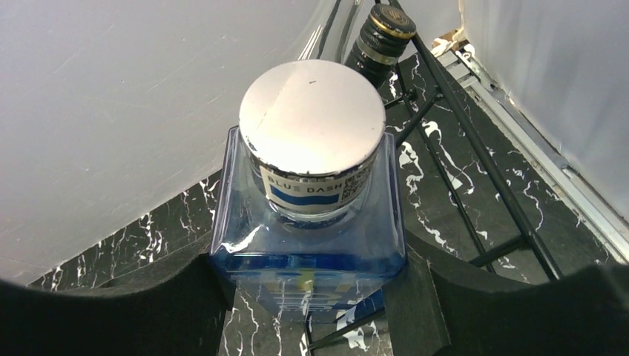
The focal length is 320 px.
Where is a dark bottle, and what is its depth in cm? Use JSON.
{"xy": [387, 31], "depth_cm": 17.5}
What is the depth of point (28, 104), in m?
0.35
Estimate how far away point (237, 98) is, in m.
0.44
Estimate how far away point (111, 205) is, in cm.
50.8
